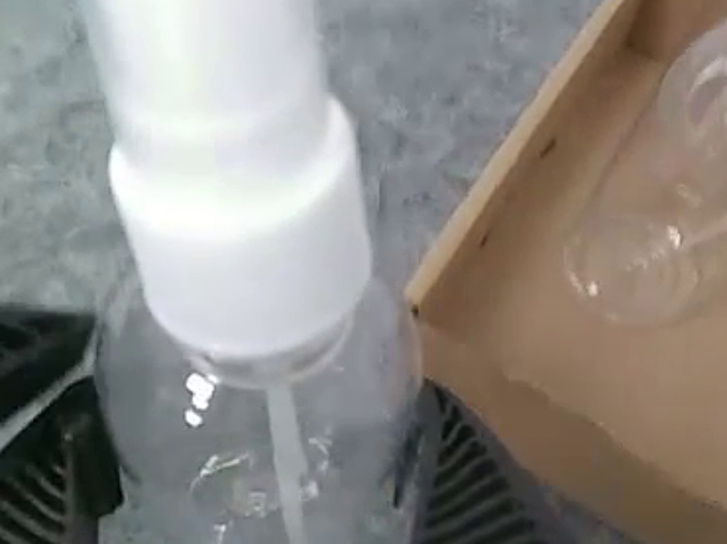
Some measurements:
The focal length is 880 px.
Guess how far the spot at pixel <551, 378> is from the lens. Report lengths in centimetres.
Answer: 27.6 centimetres.
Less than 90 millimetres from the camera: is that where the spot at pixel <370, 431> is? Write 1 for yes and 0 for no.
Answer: 0
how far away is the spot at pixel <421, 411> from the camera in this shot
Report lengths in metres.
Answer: 0.127 metres.
